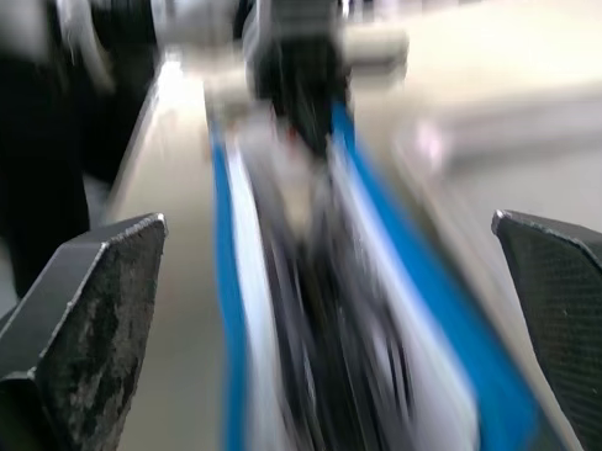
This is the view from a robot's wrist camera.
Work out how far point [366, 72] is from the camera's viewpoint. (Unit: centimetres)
I'd say 28.0 cm.

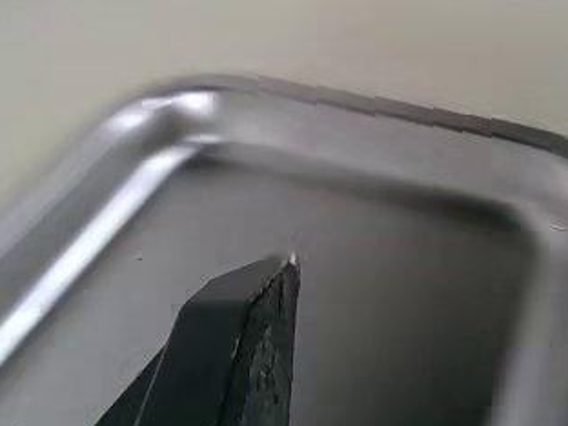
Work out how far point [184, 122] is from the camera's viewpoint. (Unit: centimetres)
I'd say 30.7 cm.

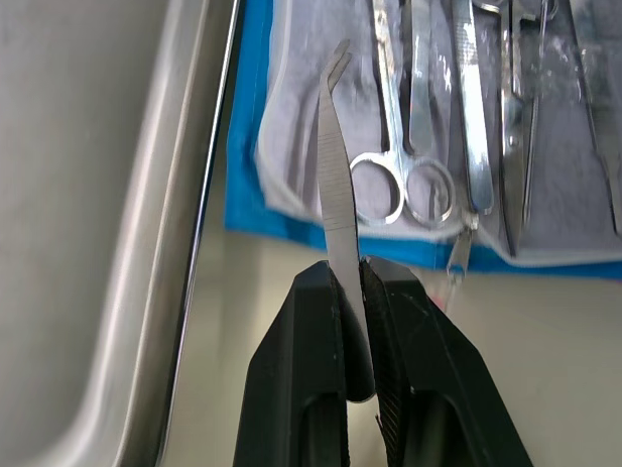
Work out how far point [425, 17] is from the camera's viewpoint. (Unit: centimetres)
I'd say 17.3 cm.

